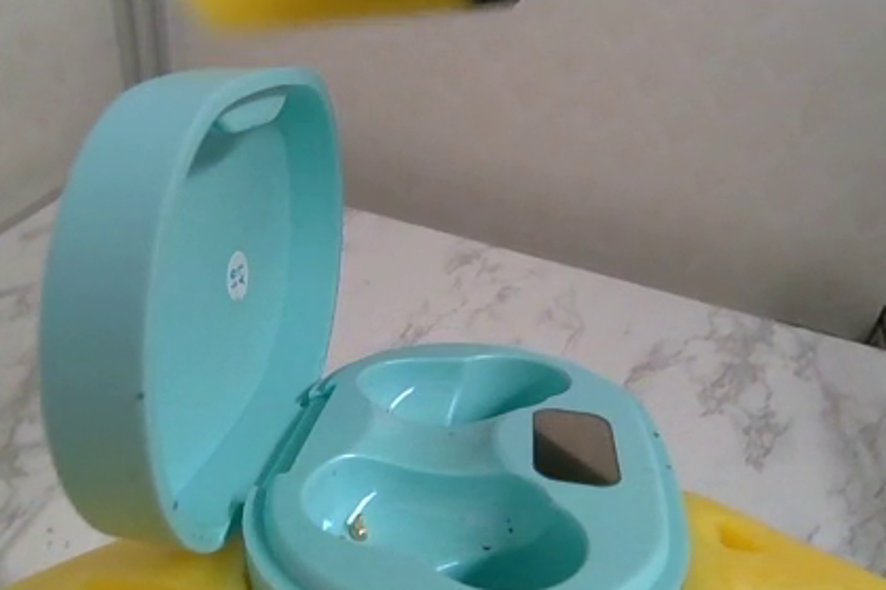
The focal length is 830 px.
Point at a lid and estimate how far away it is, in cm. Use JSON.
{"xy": [189, 299], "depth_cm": 7.9}
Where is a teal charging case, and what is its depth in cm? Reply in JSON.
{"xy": [459, 525], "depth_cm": 7.8}
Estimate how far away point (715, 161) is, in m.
0.71
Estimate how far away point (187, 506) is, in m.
0.07
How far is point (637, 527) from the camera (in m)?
0.07
